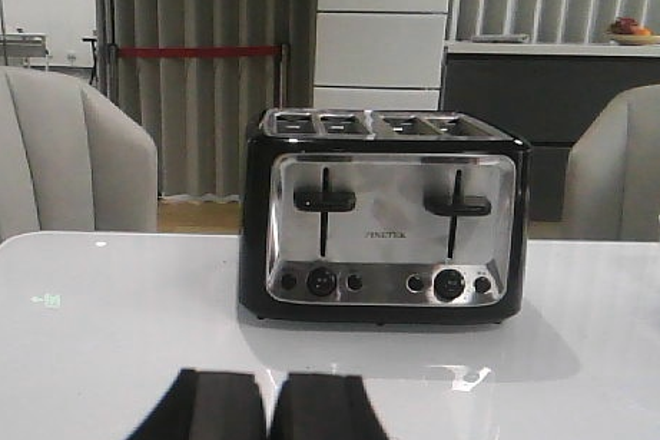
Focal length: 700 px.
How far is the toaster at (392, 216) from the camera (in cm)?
61.9
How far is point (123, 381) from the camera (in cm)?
55.4
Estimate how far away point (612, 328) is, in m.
0.665
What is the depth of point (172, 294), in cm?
73.0
